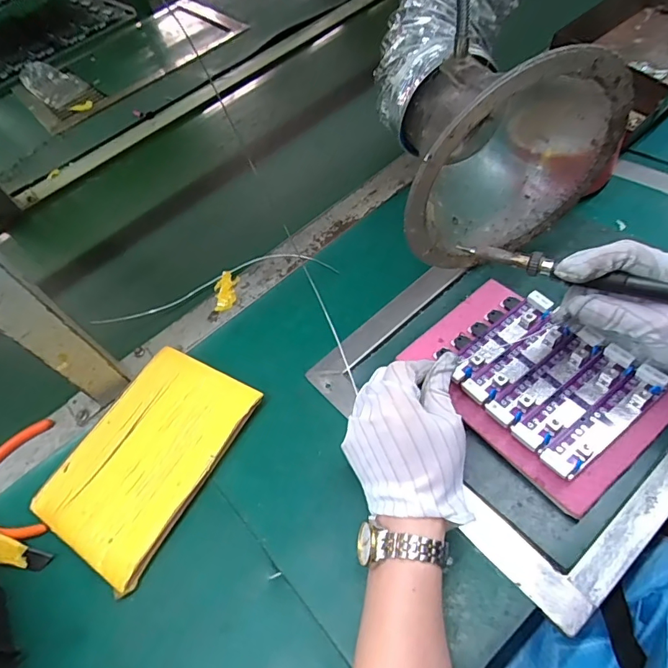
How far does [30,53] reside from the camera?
1.239 m

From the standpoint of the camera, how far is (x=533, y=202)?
1.610 feet

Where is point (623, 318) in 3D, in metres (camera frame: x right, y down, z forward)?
(0.213, -0.012, 0.341)

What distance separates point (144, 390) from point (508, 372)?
357mm

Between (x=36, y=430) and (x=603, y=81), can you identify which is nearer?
(x=603, y=81)

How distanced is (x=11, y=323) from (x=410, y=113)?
40.9 centimetres

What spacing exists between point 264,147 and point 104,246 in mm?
283

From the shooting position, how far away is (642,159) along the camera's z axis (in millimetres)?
538

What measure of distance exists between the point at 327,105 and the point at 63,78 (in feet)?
2.052

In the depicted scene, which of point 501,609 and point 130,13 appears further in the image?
point 130,13

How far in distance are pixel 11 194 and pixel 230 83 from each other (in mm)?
432

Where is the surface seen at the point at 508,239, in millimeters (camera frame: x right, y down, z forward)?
(188, -102, 500)

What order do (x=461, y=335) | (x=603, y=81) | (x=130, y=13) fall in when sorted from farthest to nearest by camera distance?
(x=130, y=13) > (x=461, y=335) > (x=603, y=81)

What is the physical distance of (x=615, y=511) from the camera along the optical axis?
0.351 m

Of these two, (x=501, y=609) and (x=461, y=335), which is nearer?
(x=501, y=609)

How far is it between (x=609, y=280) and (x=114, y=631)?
466mm

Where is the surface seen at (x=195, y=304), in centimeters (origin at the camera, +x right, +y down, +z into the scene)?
(-16.6, -3.5, 55.8)

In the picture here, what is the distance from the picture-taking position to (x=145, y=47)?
1.027 metres

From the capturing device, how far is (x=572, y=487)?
0.354 meters

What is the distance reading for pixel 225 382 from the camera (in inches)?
18.42

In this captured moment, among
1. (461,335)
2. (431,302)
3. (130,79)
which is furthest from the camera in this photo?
(130,79)

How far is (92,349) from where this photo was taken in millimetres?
441

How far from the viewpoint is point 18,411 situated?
505 millimetres
